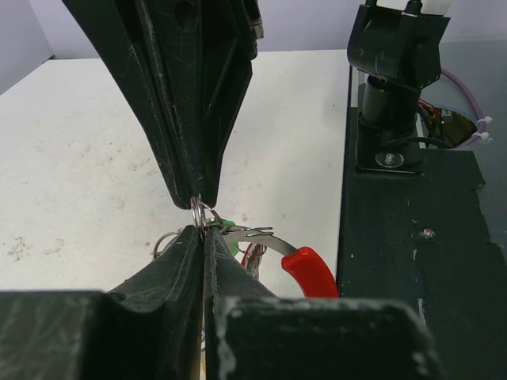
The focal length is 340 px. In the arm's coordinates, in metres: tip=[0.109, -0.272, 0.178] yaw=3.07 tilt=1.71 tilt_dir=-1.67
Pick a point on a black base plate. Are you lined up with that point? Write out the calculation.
Black base plate: at (420, 262)
Going straight down, the gripper lands at: (240, 375)
Gap right in the picture: about 0.167 m
Gap up in the picture: about 0.086 m
Picture right, in the arm's axes = (cos(yaw), sin(yaw)) = (cos(3.07), sin(3.07)) = (-0.997, 0.072)
Picture up, in the arm's axes = (-sin(yaw), cos(yaw)) = (-0.072, -0.997)
Move = gap right * picture right + gap up * picture up = 0.167 * (-0.997, 0.072) + 0.086 * (-0.072, -0.997) = (-0.173, -0.074) m
Goal = tip + move = (0.109, -0.272) + (-0.173, -0.074) = (-0.064, -0.346) m
Distance to move = sqrt((-0.173)^2 + (-0.074)^2) = 0.188 m
Lined up (within 0.02 m)? 0.188 >= 0.02, so no
